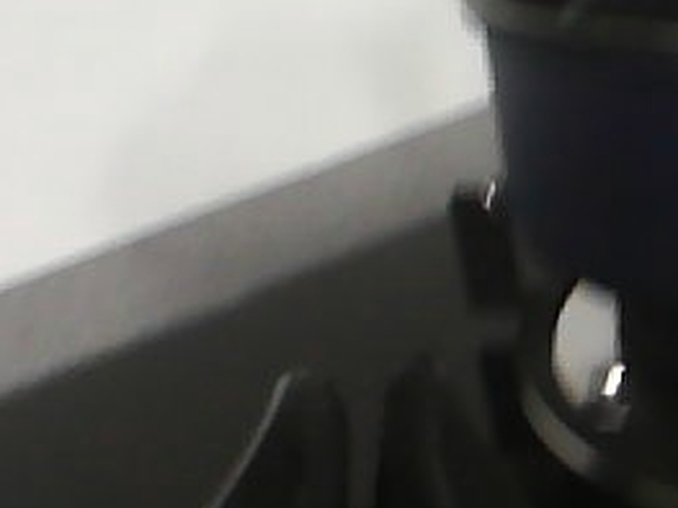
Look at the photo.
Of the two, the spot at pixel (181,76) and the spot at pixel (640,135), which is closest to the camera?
The spot at pixel (640,135).
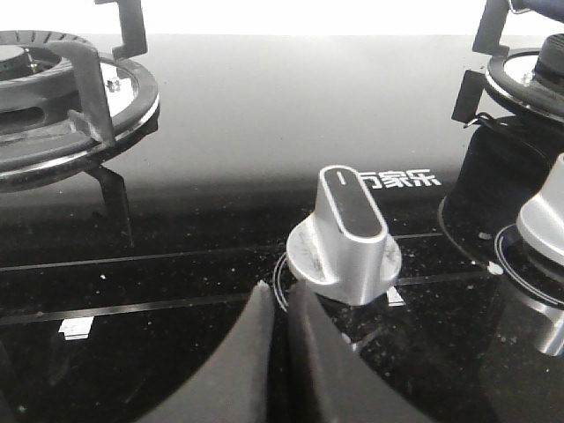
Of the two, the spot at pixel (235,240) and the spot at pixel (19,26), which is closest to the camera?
The spot at pixel (235,240).
